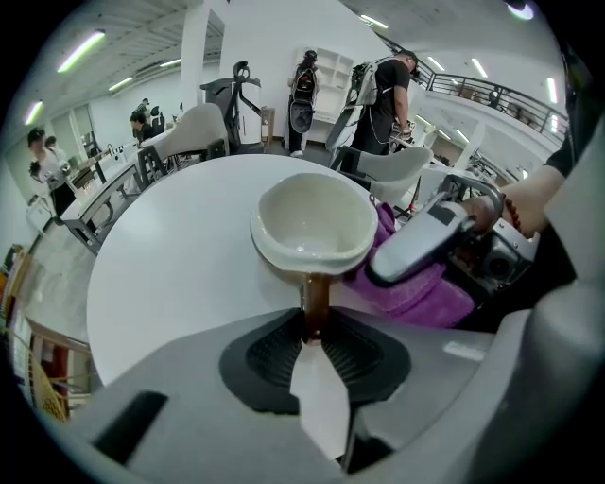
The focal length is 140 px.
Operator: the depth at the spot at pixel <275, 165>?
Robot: approximately 30.0 centimetres
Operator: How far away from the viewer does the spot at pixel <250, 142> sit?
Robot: approximately 168.5 centimetres
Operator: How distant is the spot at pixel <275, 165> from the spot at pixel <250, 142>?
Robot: approximately 197.7 centimetres
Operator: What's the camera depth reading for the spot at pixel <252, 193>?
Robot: approximately 24.0 centimetres
